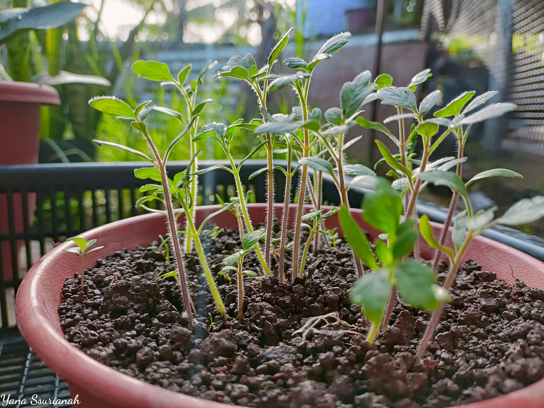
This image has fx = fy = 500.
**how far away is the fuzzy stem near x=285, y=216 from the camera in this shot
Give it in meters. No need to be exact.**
around 0.20 m

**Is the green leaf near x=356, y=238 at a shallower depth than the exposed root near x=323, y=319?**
yes

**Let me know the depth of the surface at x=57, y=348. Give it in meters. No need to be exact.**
around 0.15 m

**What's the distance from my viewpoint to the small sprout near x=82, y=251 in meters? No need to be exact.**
around 0.21 m

